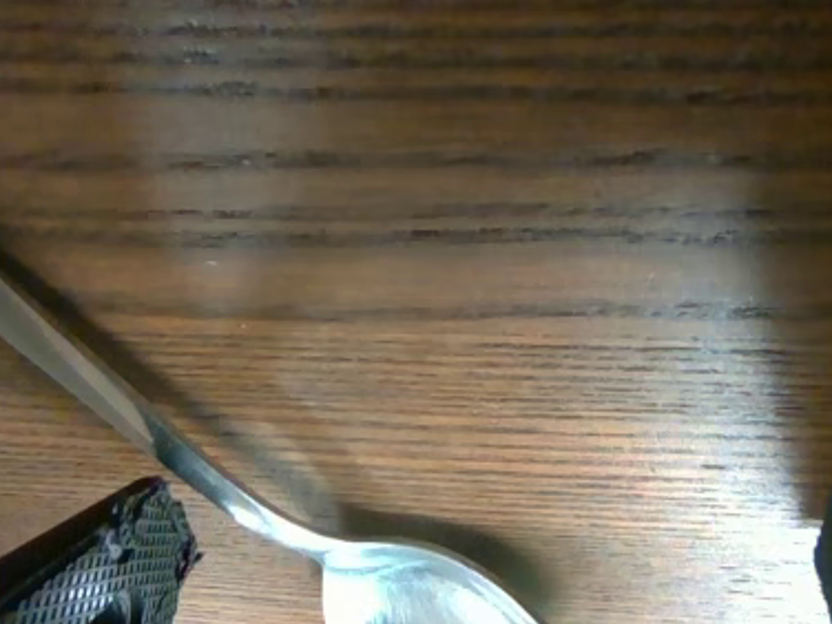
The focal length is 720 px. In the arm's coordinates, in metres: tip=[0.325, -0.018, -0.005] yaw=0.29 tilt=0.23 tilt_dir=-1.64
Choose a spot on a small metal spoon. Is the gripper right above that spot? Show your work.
Small metal spoon: at (417, 600)
Where the gripper would land: (497, 483)
Offset right in the image ≈ -0.013 m
Offset up in the image ≈ -0.025 m
Image right, in the arm's axes = (cos(yaw), sin(yaw)) = (cos(0.29), sin(0.29)) = (0.958, 0.286)
Image up, in the arm's axes = (-sin(yaw), cos(yaw)) = (-0.286, 0.958)
Move = offset right * image right + offset up * image up = -0.013 * (0.958, 0.286) + (-0.025) * (-0.286, 0.958) = (-0.005, -0.028) m
New position = tip + move = (0.325, -0.018) + (-0.005, -0.028) = (0.320, -0.046) m
Length of the move = sqrt((-0.005)^2 + (-0.028)^2) = 0.028 m
Lined up (within 0.02 m)? 0.028 >= 0.02, so no
